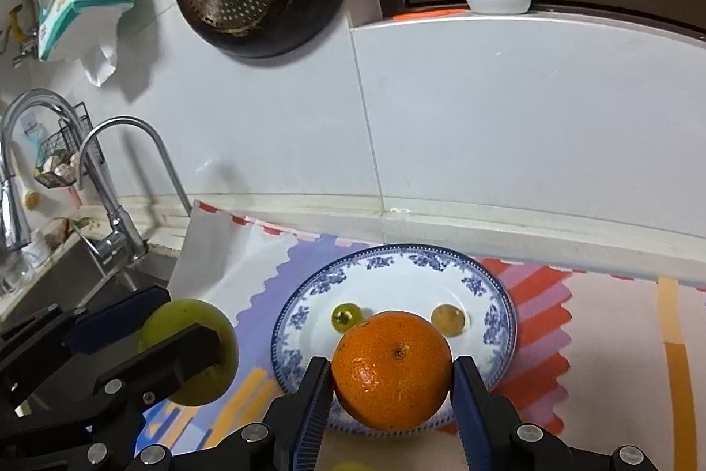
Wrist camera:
true width of the mandarin seen at (391, 363) (millimetres): 38
farther target (the mandarin seen at (391, 363), the chrome tap seen at (138, 246)): chrome tap
direct distance the chrome tap seen at (138, 246)–the green tomato seen at (346, 314) (millimetres): 499
the green tomato seen at (346, 314) distance to camera (millimetres): 310
